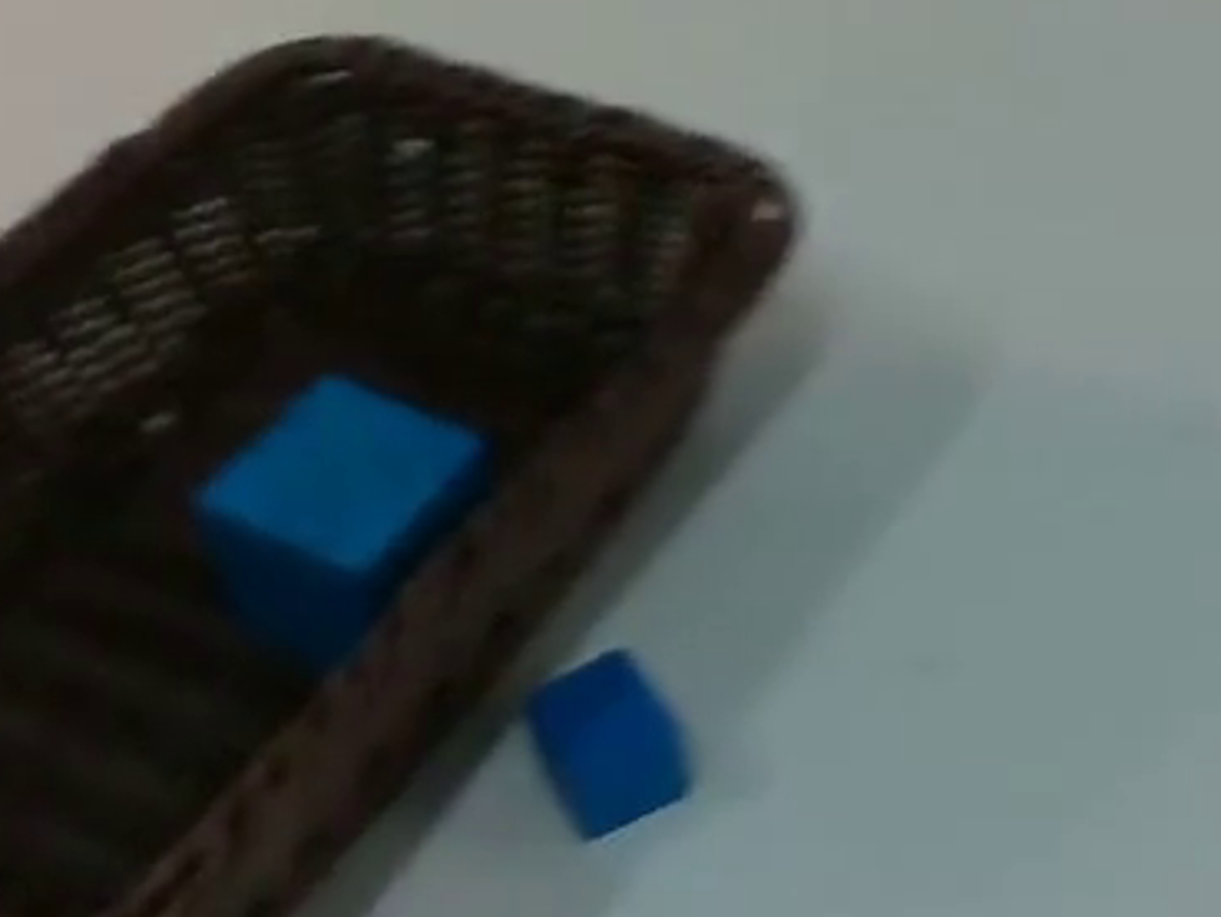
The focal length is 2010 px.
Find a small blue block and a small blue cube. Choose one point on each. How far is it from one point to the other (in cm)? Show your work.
Small blue block: pixel (610, 746), depth ≈ 47.6 cm
Small blue cube: pixel (316, 521), depth ≈ 47.8 cm
Offset across the image ≈ 8.8 cm
Depth offset = 47.8 - 47.6 = 0.2 cm
Straight-line distance = √(offset across the image² + depth offset²) = √(8.8² + 0.2²) = 8.8 cm
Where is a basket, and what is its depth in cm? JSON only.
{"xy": [67, 789], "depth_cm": 50.4}
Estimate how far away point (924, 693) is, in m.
0.514
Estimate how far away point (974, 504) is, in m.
0.556
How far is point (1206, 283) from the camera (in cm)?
61.0
